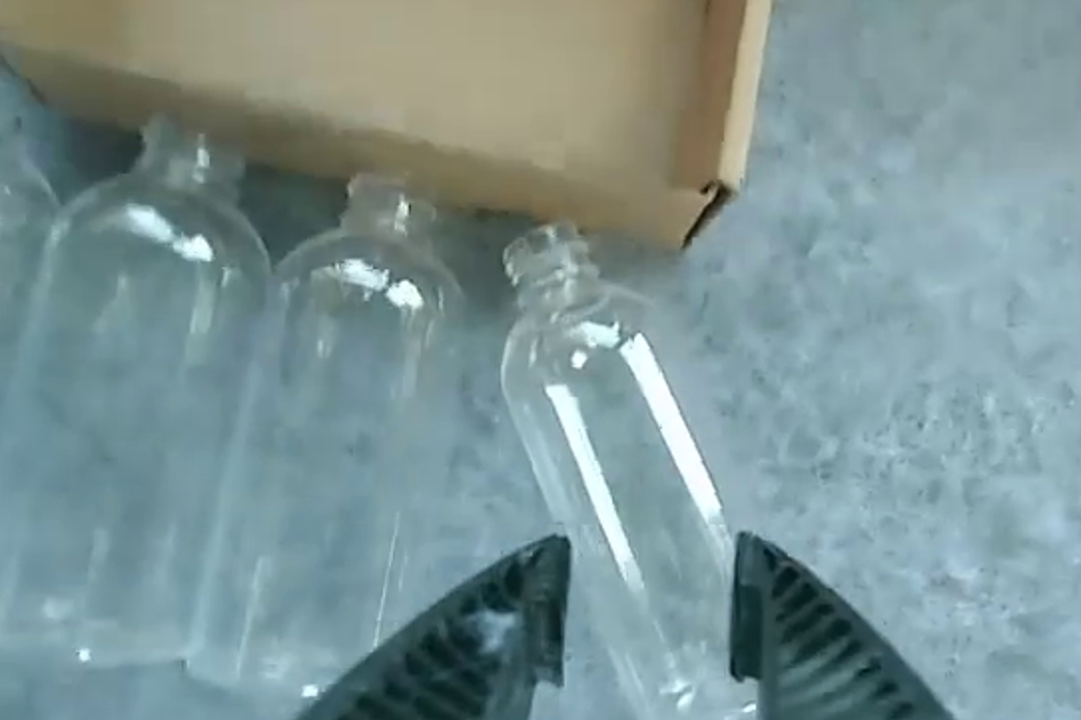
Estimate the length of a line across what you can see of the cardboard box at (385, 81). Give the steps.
True size ≈ 14.8 cm
Opposite edges: (30, 81), (756, 81)
Size in pixels = 756 − 30 = 726 px
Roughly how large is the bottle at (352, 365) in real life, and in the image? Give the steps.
True size ≈ 11.7 cm
Opposite edges: (275, 692), (396, 185)
Size in pixels = √((396 − 275)² + (692 − 185)²) = 521 px
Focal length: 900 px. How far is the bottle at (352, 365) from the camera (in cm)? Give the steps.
Distance = focal length × true size / size in pixels = 900 × 11.7 / 521 = 20.2 cm
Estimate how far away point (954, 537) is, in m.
0.226
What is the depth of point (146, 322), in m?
0.201
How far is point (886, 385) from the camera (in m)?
0.229
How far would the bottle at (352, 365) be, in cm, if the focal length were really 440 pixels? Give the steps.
Distance = focal length × true size / size in pixels = 440 × 11.7 / 521 = 9.9 cm
